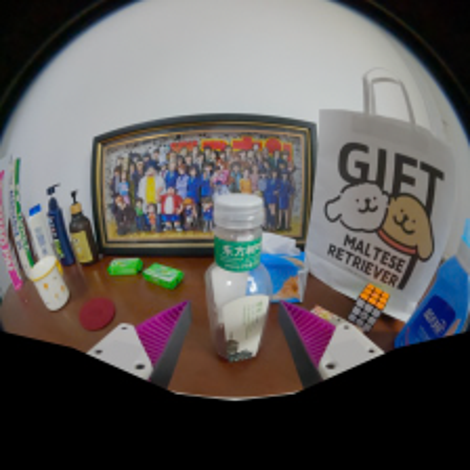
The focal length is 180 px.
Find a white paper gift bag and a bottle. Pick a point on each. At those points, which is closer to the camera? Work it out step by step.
White paper gift bag: at (385, 189), depth: about 20.8 cm
Bottle: at (238, 288), depth: about 14.7 cm
Comparison: 14.7 < 20.8
Closer to the camera: bottle
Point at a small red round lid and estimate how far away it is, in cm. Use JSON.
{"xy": [95, 313], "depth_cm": 23.4}
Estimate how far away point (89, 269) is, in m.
0.356
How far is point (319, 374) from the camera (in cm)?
5.6
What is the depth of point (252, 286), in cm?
14.9
